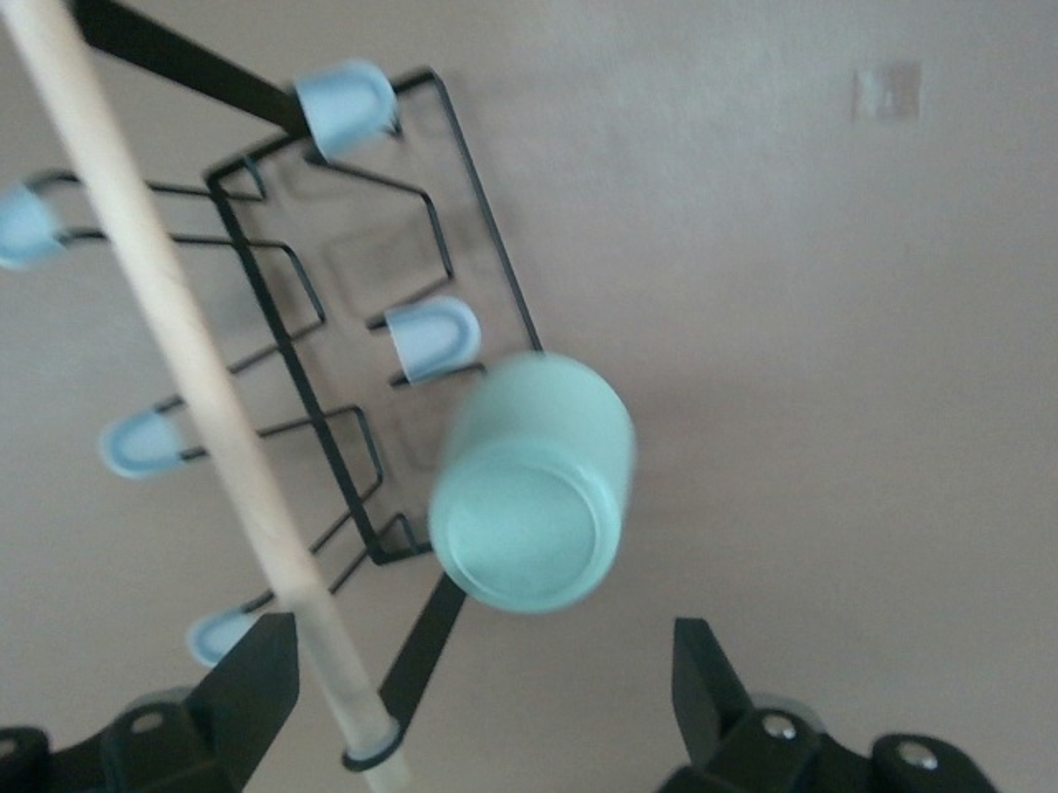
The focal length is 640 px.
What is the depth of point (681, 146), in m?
0.301
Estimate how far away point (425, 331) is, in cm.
18.3
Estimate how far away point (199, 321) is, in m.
0.166
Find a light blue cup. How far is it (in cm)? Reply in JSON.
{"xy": [531, 491], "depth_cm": 17.6}
